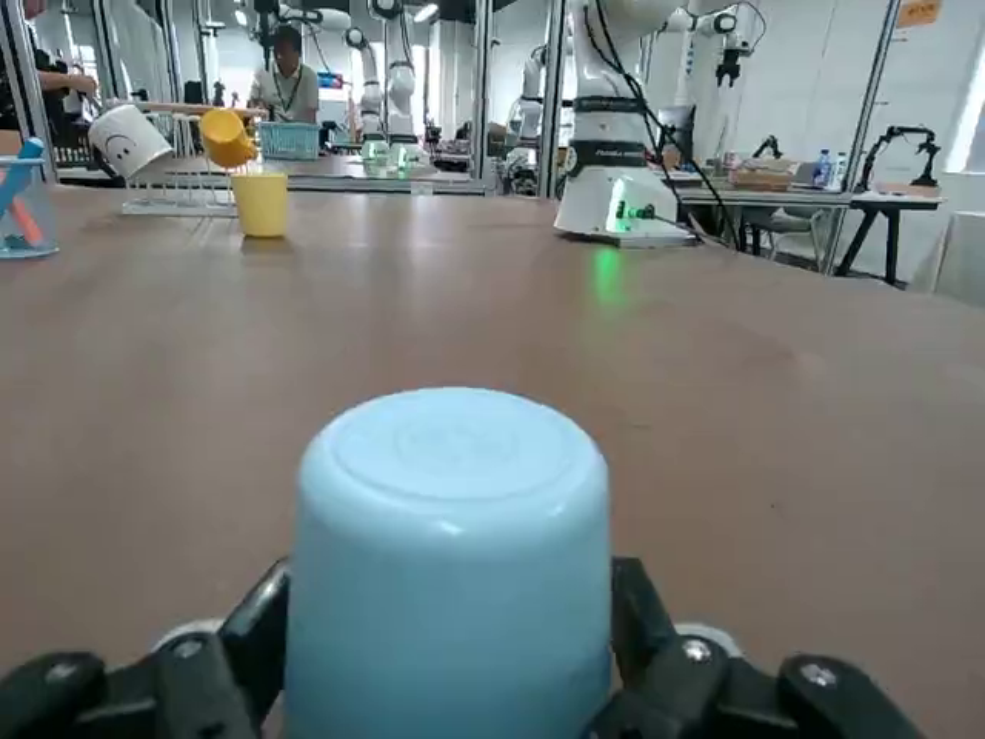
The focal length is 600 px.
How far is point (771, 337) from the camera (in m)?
0.487
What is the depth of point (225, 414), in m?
0.309
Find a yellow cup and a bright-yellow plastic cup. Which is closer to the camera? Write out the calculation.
Yellow cup: at (227, 142), depth ≈ 97.4 cm
Bright-yellow plastic cup: at (262, 193), depth ≈ 80.7 cm
Comparison: 80.7 < 97.4
Closer to the camera: bright-yellow plastic cup
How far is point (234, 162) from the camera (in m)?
1.005
